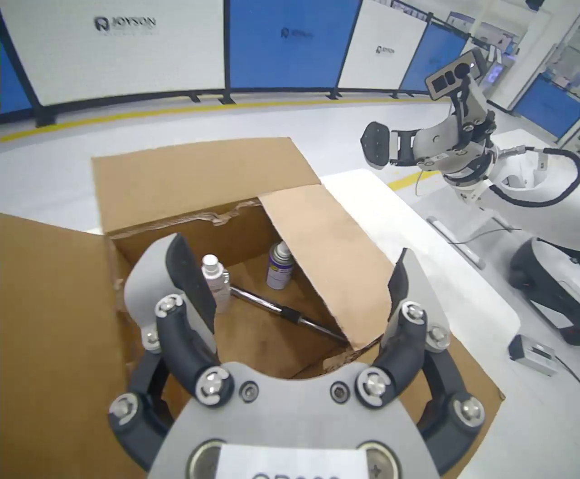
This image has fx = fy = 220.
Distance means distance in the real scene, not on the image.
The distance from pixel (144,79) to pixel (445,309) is 247 centimetres.
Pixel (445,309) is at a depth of 45 centimetres.
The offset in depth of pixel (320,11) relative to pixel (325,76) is -59 centimetres.
